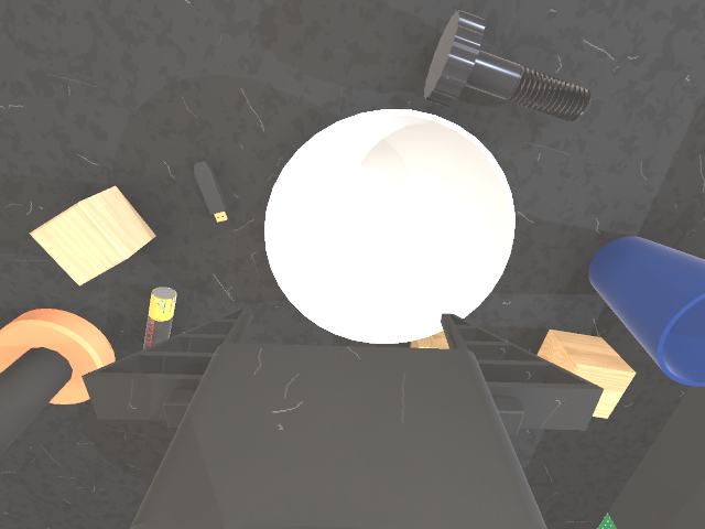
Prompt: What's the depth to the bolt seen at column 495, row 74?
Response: 8.7 inches

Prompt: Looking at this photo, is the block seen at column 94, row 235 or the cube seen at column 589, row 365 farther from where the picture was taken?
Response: the cube

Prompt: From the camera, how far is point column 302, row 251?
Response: 11.1 inches

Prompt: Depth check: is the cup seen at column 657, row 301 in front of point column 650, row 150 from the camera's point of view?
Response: yes

